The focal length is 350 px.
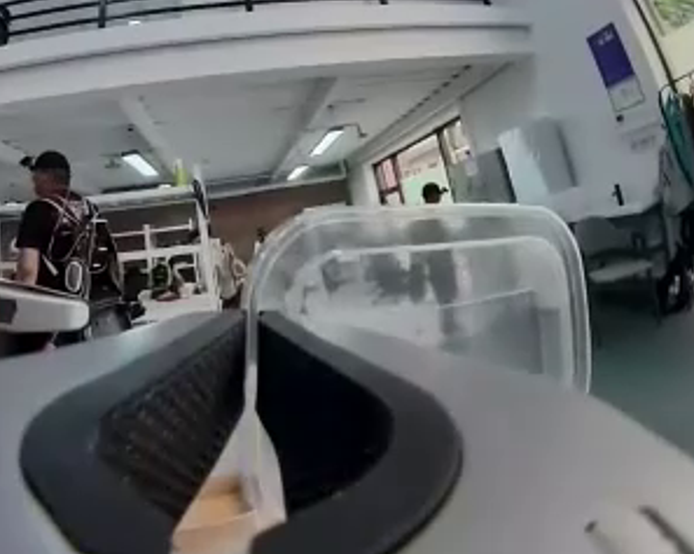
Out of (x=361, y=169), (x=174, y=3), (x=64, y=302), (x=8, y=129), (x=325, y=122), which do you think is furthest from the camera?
(x=361, y=169)

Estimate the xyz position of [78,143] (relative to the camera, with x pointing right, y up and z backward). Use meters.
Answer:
(-3.205, 1.384, -3.187)

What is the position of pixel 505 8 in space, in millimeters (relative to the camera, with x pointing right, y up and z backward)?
(1719, 2379, -2702)

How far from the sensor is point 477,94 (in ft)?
12.478

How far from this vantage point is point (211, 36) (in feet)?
6.098

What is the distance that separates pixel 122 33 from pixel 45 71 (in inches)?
26.01

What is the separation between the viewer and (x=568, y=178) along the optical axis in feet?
10.114

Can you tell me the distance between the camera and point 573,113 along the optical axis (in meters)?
2.815

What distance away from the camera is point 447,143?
5.117 meters

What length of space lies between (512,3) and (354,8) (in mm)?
1875

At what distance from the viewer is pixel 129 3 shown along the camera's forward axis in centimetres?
190.7

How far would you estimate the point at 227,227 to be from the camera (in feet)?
17.683

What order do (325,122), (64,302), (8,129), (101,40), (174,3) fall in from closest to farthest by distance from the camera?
(64,302) < (101,40) < (174,3) < (8,129) < (325,122)

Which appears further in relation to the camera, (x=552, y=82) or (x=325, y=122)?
(x=325, y=122)

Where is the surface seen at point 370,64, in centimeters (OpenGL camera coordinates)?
(25.5, 161.0, -242.0)

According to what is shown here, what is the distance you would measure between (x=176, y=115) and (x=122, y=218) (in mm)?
2849

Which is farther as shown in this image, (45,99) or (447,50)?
(447,50)

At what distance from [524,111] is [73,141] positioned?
5.113m

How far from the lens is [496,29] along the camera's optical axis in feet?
8.995

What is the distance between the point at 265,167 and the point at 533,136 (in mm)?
4092

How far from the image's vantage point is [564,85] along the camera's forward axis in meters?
2.767

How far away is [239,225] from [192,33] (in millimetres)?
3787

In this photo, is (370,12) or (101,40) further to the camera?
(370,12)
